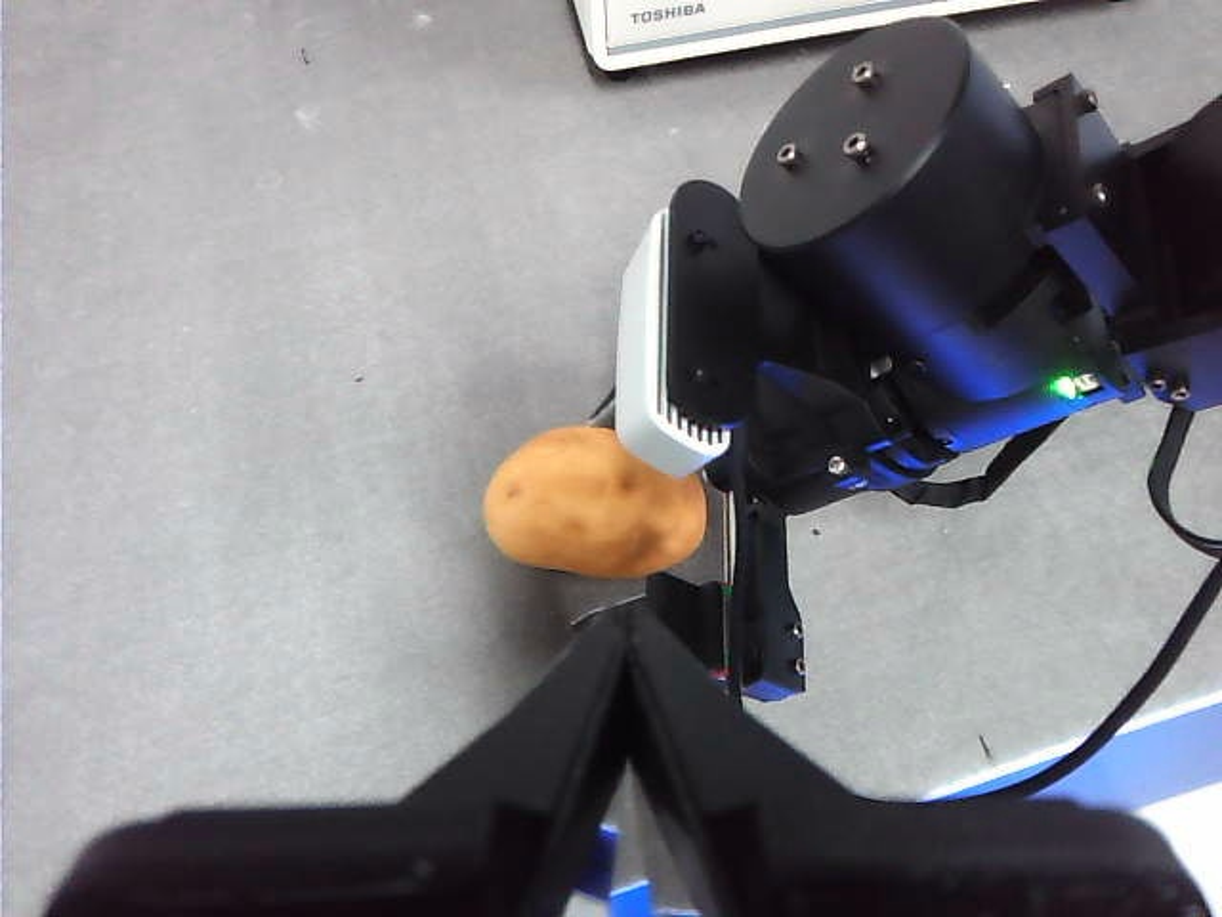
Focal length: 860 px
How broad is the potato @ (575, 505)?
about 5.5 centimeters
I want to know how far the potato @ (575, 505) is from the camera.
about 30.0 centimeters
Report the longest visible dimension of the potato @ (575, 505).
about 8.2 centimeters
